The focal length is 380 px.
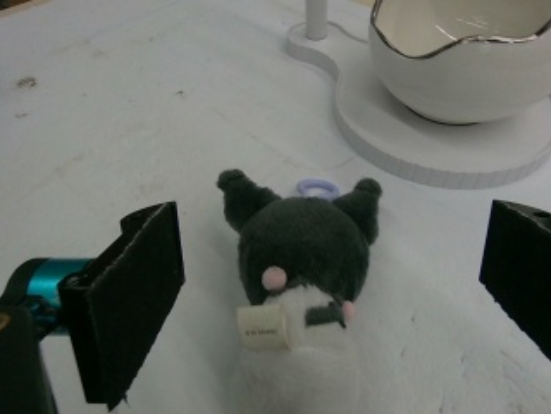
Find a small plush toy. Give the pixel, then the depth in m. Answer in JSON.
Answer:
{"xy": [302, 259], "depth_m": 0.156}

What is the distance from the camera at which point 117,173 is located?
271 millimetres

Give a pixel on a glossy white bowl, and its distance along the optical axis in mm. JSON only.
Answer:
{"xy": [477, 59], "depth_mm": 198}

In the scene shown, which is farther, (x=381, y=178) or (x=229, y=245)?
(x=381, y=178)

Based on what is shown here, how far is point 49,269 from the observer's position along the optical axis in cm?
7.6

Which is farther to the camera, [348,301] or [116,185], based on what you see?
[116,185]

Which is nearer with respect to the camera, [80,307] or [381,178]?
[80,307]

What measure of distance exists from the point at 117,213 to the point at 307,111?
161mm

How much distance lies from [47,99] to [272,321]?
0.33 metres

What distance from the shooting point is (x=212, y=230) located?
231 millimetres

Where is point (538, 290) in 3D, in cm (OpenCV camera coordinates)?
(5.8, 1.8, 7.9)

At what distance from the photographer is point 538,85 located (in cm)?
21.1

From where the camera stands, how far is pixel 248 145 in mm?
279

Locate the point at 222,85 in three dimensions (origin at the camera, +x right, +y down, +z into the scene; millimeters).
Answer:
(-46, -108, 335)

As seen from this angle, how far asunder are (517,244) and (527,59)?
16.3 centimetres

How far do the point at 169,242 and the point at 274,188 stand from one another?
0.16 m

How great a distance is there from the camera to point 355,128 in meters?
0.27

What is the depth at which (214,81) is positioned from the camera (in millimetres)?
340

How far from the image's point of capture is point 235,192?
0.20 metres
